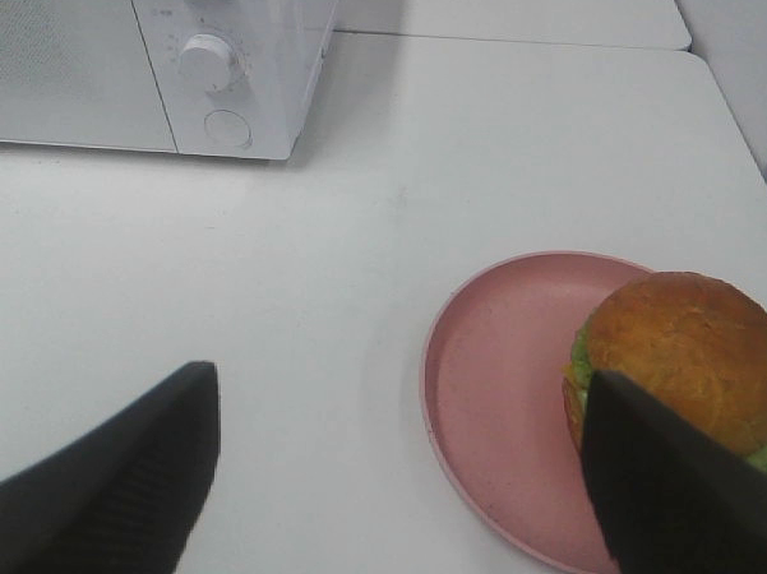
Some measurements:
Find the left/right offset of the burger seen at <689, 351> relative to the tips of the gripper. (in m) 0.138 m to the right.
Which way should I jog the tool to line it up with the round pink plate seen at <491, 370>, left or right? Right.
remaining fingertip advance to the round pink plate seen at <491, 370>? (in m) Roughly 0.249 m.
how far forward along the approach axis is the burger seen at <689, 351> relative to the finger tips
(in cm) Roughly 16.6 cm.
